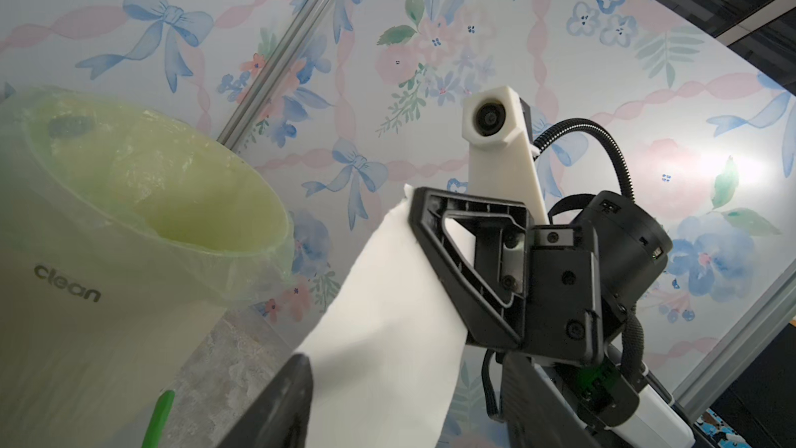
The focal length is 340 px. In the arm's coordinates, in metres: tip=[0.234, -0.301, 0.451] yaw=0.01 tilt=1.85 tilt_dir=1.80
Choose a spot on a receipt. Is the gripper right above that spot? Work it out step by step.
Receipt: pixel (392, 326)
Where the gripper would land: (354, 437)
Offset right in the picture ≈ -0.005 m (measured in the arm's xy plane; from this camera angle, the point appears right of the landing spot)
Offset up in the picture ≈ 0.018 m
Picture right, in the arm's axes = (cos(yaw), sin(yaw)) = (cos(0.01), sin(0.01)) = (1.000, 0.010)
Picture up, in the arm's axes = (-sin(yaw), cos(yaw)) = (-0.010, 1.000)
Move = offset right × picture right + offset up × picture up = -0.005 × (1.000, 0.010) + 0.018 × (-0.010, 1.000) = (-0.005, 0.018) m
New position = tip + move = (0.234, -0.301) + (-0.005, 0.018) = (0.229, -0.283) m
Length of the move = √((-0.005)² + 0.018²) = 0.019 m
Lined up (within 0.02 m)? 0.019 < 0.02, so yes
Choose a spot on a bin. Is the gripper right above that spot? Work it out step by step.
Bin: pixel (89, 242)
Where the gripper would land: (354, 437)
Offset right in the picture ≈ -0.185 m
Offset up in the picture ≈ 0.160 m
Picture right, in the arm's axes = (cos(yaw), sin(yaw)) = (cos(0.01), sin(0.01)) = (1.000, 0.010)
Picture up, in the arm's axes = (-sin(yaw), cos(yaw)) = (-0.010, 1.000)
Move = offset right × picture right + offset up × picture up = -0.185 × (1.000, 0.010) + 0.160 × (-0.010, 1.000) = (-0.187, 0.158) m
New position = tip + move = (0.234, -0.301) + (-0.187, 0.158) = (0.047, -0.143) m
Length of the move = √((-0.187)² + 0.158²) = 0.245 m
Lined up (within 0.02 m)? 0.245 ≥ 0.02, so no
